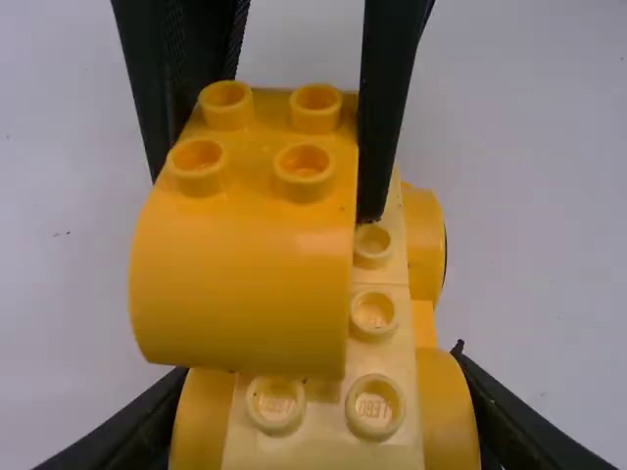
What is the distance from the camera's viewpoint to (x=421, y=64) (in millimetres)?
194

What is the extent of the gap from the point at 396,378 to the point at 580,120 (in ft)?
0.548

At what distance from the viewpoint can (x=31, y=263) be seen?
0.125m

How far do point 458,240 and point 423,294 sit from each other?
0.051m

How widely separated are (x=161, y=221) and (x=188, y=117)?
0.084ft

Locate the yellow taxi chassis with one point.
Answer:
(323, 445)

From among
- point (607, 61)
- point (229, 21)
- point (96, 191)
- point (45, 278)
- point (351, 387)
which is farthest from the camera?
point (607, 61)

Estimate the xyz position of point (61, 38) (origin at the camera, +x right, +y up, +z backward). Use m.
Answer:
(-0.142, 0.109, -0.206)

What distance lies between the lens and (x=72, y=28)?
0.695 feet

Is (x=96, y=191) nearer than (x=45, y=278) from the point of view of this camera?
No

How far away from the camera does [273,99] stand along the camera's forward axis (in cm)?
7.3

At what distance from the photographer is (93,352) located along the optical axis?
0.357ft

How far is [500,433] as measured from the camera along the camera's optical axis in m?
0.064

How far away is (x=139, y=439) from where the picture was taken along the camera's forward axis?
6.0 cm

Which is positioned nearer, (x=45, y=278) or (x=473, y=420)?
(x=473, y=420)

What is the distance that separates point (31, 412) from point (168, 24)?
0.103 m

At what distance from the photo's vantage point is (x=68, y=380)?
104 millimetres

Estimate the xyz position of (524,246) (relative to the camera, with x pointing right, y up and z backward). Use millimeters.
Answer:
(70, -3, -131)
